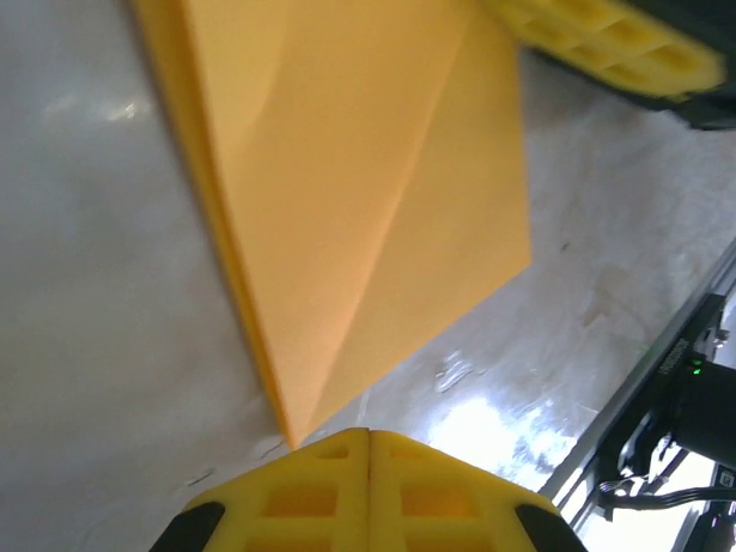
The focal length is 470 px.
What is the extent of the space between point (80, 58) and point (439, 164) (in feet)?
0.260

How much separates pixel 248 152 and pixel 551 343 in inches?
5.83

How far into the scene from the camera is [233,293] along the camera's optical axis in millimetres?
88

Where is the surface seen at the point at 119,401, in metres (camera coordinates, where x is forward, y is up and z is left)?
(0.078, -0.021, 0.042)

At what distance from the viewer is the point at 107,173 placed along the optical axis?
0.069 m

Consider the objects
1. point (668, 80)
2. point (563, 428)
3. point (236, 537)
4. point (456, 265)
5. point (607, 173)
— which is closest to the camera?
point (236, 537)

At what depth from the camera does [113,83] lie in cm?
6.7

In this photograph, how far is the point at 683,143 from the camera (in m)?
0.244

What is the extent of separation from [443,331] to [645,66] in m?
0.081

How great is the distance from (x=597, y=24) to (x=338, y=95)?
0.056m

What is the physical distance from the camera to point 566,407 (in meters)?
0.215

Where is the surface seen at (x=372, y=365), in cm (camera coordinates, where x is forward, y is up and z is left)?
(11.9, -2.3, -0.1)

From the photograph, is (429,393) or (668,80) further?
(429,393)

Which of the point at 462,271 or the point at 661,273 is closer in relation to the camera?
the point at 462,271

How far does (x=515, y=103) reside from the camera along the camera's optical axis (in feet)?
0.442

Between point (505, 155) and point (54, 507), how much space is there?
132mm

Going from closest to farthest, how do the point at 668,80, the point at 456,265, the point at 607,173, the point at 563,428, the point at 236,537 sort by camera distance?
the point at 236,537, the point at 668,80, the point at 456,265, the point at 607,173, the point at 563,428

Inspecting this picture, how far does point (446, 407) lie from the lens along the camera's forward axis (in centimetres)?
14.6

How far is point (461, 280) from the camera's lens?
0.446 feet

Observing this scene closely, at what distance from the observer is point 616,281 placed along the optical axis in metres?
0.223

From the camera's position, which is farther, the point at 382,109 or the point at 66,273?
the point at 382,109

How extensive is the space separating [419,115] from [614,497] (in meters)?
0.269

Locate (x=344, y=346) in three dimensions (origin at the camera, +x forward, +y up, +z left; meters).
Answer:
(0.110, -0.016, 0.006)
